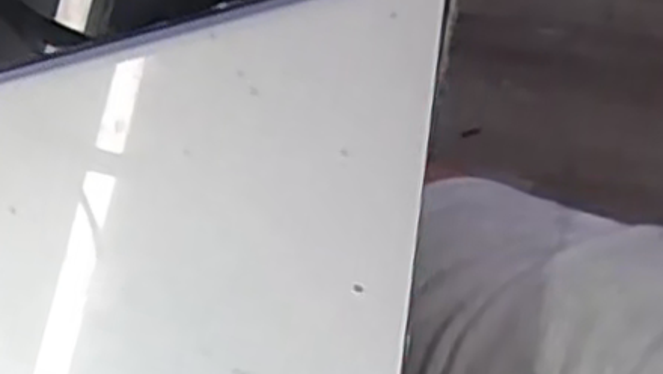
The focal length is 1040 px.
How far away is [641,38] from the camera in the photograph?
4.467 feet

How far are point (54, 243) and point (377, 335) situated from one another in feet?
0.381

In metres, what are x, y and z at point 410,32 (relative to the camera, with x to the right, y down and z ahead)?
(0.029, -0.058, 0.400)

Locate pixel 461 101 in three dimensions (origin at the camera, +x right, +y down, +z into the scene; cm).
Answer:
(15.5, -10.3, 128.4)

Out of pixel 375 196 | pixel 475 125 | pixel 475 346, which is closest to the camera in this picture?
pixel 375 196

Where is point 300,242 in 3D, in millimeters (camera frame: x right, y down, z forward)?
(-11, 19, 363)

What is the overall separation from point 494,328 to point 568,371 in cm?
4.6

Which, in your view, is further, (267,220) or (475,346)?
(475,346)

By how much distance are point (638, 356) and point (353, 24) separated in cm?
21.9

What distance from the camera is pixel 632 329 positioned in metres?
0.509

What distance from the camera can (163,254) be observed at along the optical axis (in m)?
0.358

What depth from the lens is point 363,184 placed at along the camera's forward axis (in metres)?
0.373

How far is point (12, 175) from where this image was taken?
0.366 meters

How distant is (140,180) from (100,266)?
1.41 inches

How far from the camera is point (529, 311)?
1.753 ft

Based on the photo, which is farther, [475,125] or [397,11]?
[475,125]

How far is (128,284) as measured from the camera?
1.153 ft

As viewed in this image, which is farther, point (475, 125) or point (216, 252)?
point (475, 125)

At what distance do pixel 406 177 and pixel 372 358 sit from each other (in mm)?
69

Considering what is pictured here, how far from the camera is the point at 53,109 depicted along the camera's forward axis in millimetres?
375

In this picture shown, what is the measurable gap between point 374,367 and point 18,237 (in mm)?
132

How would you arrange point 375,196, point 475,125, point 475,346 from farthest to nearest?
point 475,125 → point 475,346 → point 375,196

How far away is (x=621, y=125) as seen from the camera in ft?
4.225
